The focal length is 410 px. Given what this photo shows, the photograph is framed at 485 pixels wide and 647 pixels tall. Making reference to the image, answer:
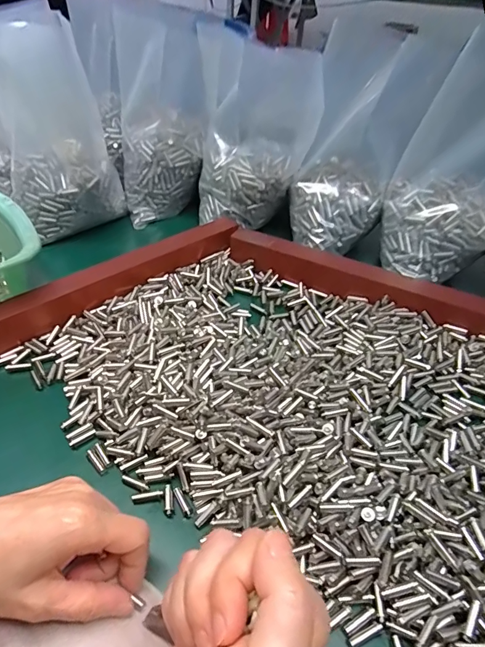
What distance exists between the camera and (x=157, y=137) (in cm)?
52.5

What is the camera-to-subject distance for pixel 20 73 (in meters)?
0.454

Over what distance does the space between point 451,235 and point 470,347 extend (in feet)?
0.380

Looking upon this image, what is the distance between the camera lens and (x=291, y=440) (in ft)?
0.950

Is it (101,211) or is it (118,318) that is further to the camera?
(101,211)

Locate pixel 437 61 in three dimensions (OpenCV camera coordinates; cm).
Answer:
(16.7, -22.5, 38.2)

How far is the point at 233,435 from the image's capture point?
28.1cm

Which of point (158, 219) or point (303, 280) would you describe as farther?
point (158, 219)

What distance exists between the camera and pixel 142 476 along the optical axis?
0.277 metres

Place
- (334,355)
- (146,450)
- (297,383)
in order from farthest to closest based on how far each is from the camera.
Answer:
1. (334,355)
2. (297,383)
3. (146,450)

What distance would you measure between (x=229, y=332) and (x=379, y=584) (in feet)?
0.763

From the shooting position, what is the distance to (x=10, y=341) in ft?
1.166

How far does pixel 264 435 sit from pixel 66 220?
0.376 metres

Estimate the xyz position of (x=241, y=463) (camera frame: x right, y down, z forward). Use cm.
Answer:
(-0.1, 9.5, 26.9)

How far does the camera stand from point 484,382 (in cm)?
36.0

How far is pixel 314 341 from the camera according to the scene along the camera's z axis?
15.38 inches

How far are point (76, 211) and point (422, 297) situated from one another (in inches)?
15.89

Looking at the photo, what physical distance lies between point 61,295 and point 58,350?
0.053 metres

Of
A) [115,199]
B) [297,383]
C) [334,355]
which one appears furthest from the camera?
[115,199]

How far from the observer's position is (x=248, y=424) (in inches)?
11.61

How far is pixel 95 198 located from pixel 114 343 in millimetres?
232

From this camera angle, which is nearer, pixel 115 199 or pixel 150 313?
pixel 150 313

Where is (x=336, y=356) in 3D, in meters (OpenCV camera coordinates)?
(0.084, 0.031, 0.371)
